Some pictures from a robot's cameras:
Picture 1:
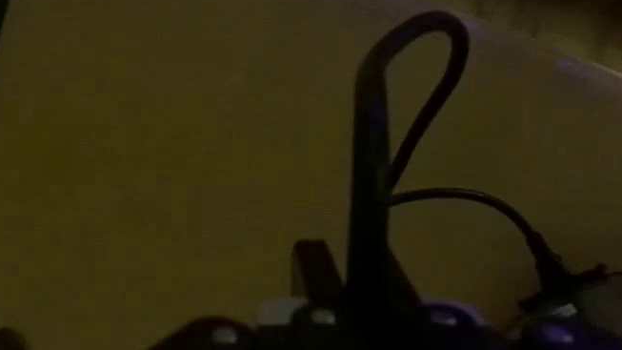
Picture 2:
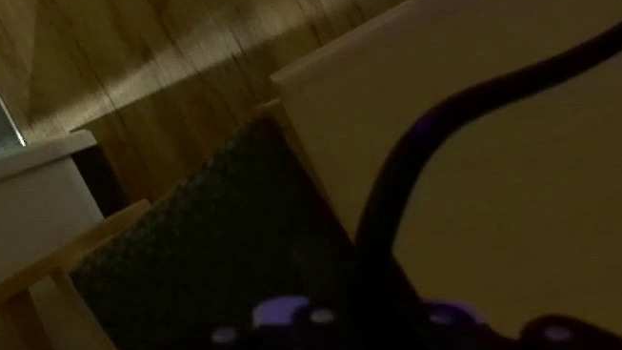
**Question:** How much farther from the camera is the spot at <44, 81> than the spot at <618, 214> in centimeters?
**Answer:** about 96.0 centimetres

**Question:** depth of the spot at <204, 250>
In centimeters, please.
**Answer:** about 97.0 centimetres

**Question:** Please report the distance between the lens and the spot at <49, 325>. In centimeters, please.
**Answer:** about 104.1 centimetres

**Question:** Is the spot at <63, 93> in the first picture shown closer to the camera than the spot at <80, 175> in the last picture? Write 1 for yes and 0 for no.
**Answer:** 1

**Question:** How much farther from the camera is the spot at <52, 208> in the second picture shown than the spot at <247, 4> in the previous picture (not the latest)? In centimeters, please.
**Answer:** 67.7 centimetres

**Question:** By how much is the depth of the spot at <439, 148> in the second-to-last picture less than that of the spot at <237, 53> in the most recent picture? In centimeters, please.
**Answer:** 83.1 centimetres

